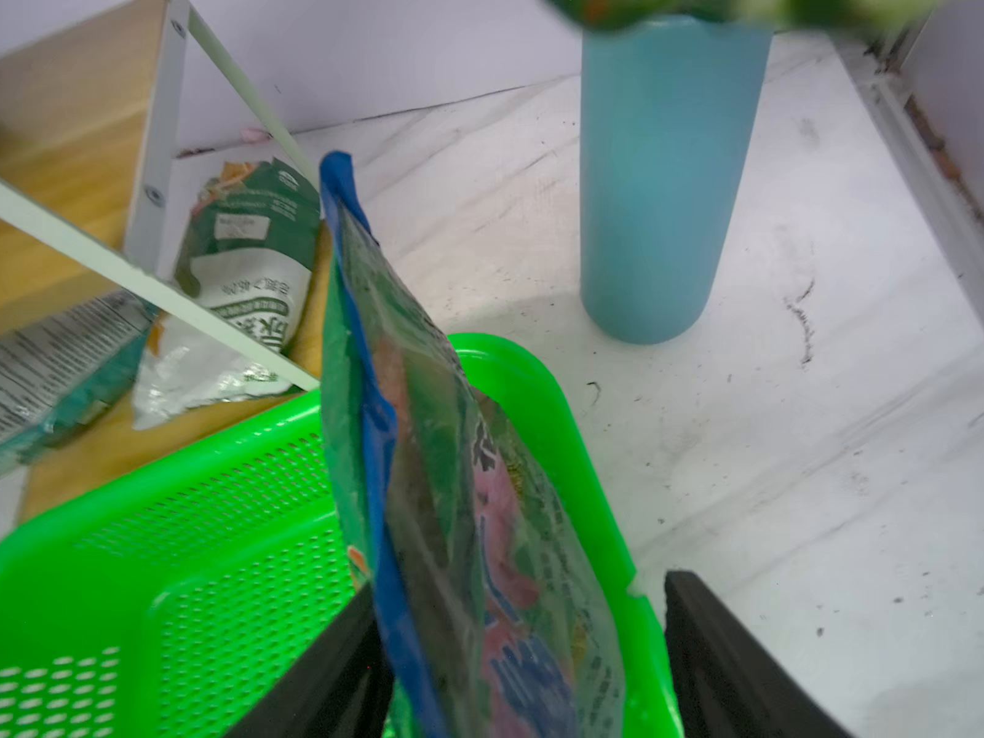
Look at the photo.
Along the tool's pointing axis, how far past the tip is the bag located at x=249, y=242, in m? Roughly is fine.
0.27m
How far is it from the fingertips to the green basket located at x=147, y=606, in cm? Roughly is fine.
36cm
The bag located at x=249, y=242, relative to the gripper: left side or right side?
left
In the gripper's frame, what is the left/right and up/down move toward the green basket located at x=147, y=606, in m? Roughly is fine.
left: 0.28m; down: 0.20m
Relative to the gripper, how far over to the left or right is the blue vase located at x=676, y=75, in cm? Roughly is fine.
right: 5cm
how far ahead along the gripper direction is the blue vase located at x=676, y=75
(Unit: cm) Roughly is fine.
12cm
